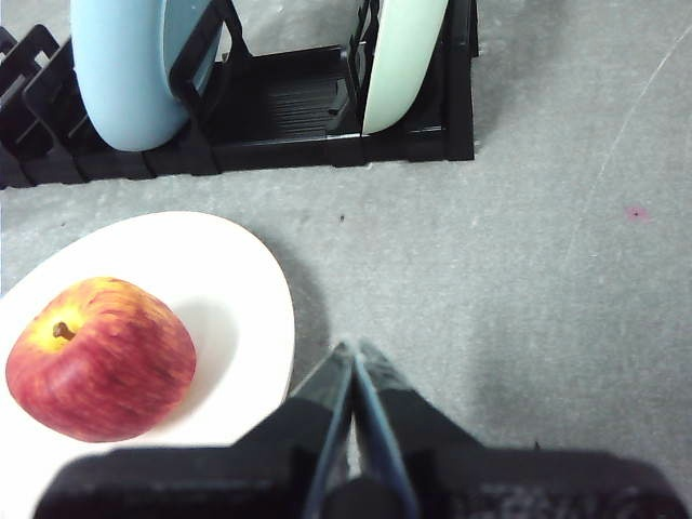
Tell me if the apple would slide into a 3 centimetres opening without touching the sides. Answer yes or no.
no
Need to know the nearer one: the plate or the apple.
apple
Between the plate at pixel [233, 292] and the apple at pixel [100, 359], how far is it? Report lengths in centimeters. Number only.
9.2
